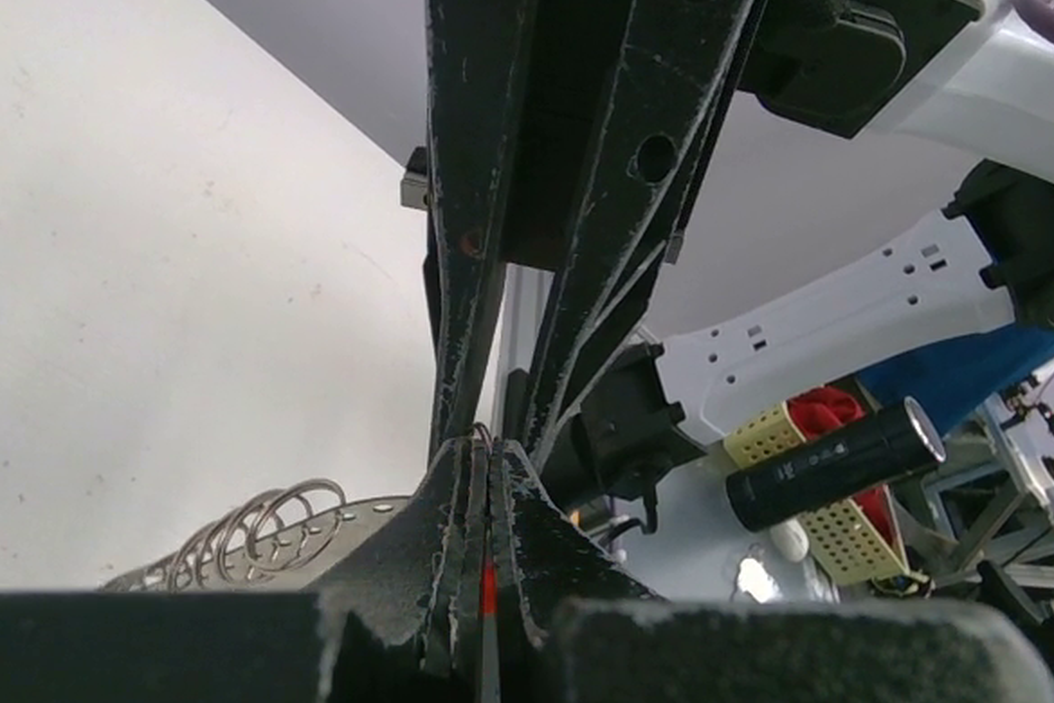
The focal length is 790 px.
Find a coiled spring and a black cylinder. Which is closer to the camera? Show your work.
Coiled spring: at (202, 565), depth ~ 36.6 cm
Black cylinder: at (881, 447), depth ~ 75.4 cm
Comparison: 36.6 < 75.4
Closer: coiled spring
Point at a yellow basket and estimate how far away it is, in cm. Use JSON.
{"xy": [854, 556], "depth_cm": 94.7}
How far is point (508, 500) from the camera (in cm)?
10.7
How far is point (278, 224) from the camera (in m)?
0.539
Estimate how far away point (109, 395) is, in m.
0.386
